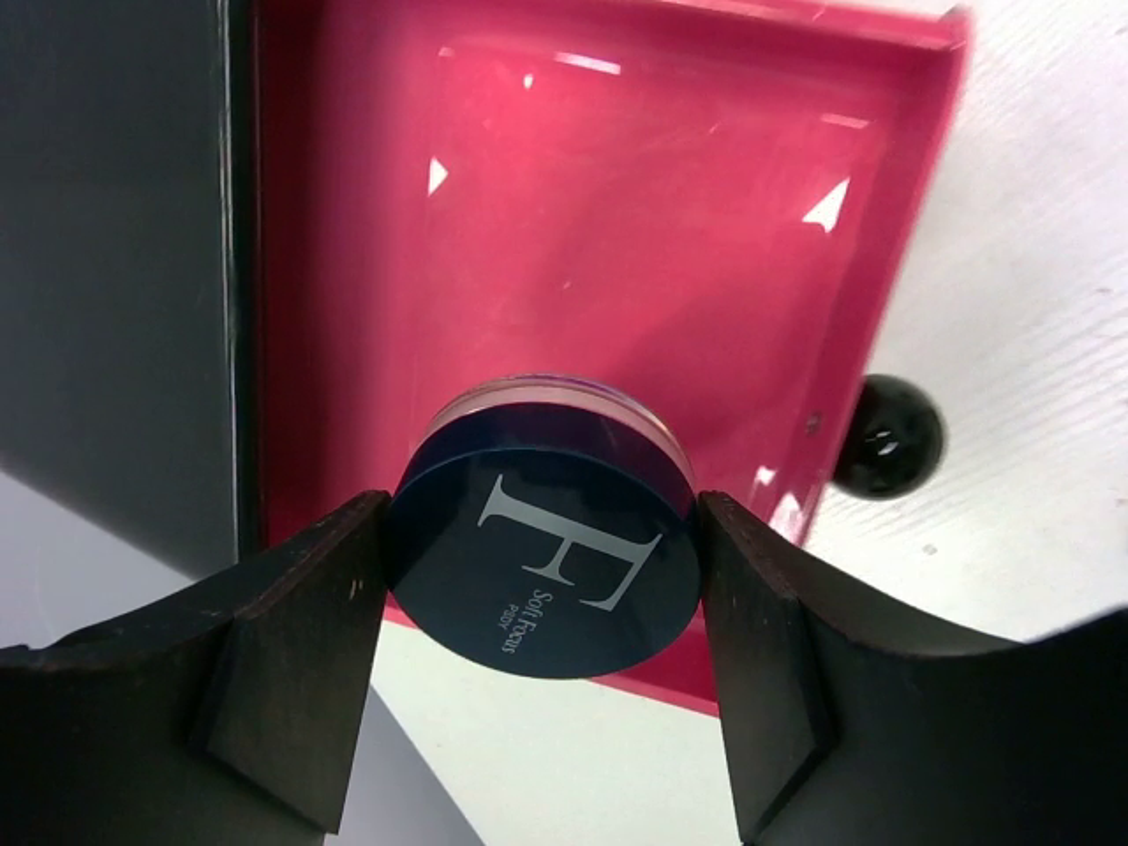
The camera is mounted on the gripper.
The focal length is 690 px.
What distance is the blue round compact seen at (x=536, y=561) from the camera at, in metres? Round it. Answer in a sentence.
From the viewpoint of this photo, the blue round compact seen at (x=536, y=561) is 0.13 metres away.
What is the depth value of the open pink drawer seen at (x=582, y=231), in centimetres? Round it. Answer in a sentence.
The camera is separated from the open pink drawer seen at (x=582, y=231) by 26 centimetres.
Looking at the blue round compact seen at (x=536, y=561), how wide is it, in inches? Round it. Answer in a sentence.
The estimated width of the blue round compact seen at (x=536, y=561) is 2 inches.
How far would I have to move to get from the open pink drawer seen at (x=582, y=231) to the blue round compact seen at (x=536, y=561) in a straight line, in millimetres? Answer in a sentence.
The open pink drawer seen at (x=582, y=231) and the blue round compact seen at (x=536, y=561) are 162 millimetres apart.
